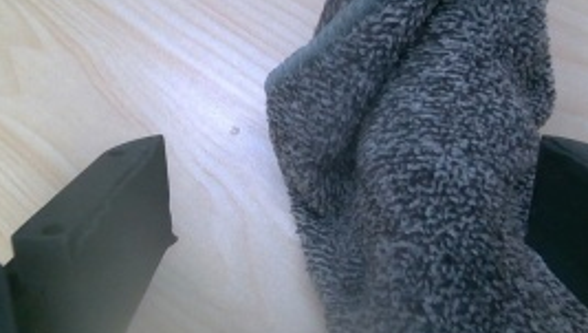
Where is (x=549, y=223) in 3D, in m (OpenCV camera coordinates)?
(0.047, 0.010, 0.087)

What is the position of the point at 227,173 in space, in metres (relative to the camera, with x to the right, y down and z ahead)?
(-0.024, 0.002, 0.178)

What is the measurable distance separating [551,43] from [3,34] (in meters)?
0.238

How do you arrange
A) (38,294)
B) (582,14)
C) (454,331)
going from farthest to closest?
(582,14)
(454,331)
(38,294)

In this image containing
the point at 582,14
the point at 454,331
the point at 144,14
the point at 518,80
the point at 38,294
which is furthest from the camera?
the point at 144,14

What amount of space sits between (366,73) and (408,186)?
3.0 cm

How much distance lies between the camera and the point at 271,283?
161 millimetres

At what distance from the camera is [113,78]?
7.96 inches

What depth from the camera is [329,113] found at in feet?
0.415

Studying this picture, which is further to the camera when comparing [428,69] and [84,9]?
[84,9]

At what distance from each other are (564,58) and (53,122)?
0.202 meters

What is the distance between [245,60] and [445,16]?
0.097 metres

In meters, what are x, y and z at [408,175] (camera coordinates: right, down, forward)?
(0.026, 0.002, 0.109)

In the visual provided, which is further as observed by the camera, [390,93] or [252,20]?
[252,20]

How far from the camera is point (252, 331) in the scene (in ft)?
0.515

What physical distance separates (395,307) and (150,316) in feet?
0.304

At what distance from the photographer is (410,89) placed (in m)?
0.116

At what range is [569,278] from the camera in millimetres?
83

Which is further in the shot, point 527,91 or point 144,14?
point 144,14

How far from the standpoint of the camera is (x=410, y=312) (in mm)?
104

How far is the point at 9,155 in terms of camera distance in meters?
0.197

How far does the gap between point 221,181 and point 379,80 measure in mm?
80

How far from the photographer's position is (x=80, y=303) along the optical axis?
6.8 cm
